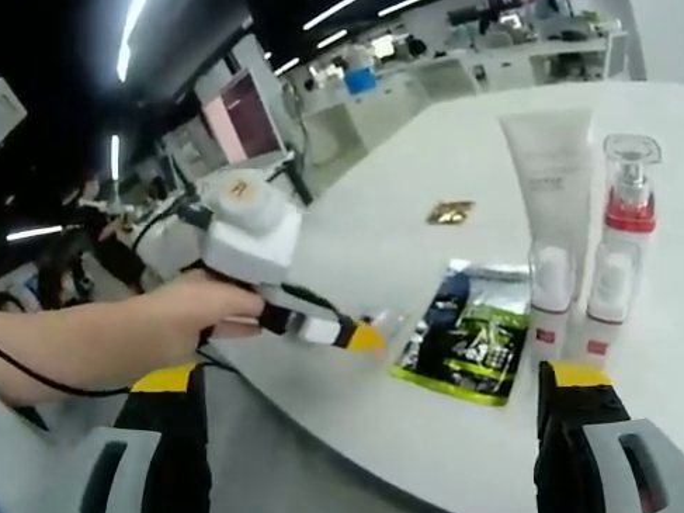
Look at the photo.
In camera coordinates, the point at column 319, row 34 has a depth of 3809 mm.
Between the point at column 388, row 294 and the point at column 458, row 425, the one that comes first in depth is the point at column 458, row 425.
From the camera's viewpoint, the farther of the point at column 333, row 198 and the point at column 323, row 24 is the point at column 323, row 24.
